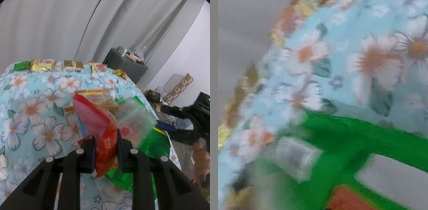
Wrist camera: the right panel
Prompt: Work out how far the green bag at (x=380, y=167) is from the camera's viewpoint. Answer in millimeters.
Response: The green bag at (x=380, y=167) sits about 133 mm away.

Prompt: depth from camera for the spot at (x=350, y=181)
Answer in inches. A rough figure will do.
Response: Its depth is about 5 in.

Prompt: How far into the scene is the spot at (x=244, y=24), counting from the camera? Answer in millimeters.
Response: Its depth is about 897 mm.

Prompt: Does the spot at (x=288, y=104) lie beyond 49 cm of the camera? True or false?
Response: false

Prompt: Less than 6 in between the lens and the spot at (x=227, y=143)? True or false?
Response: false

